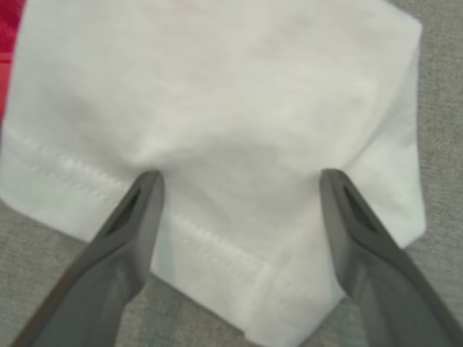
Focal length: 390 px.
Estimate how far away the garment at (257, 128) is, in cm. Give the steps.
True size ≈ 11.7 cm
Edge pixels: (27, 0), (424, 222)
Apparent size = √((424 - 27)² + (222 - 0)²) = 455 px
Depth = focal length × true size / apparent size = 390 × 11.7 / 455 = 10.0 cm
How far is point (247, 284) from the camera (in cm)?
10.7
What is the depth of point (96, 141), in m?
0.101
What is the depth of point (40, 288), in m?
0.121
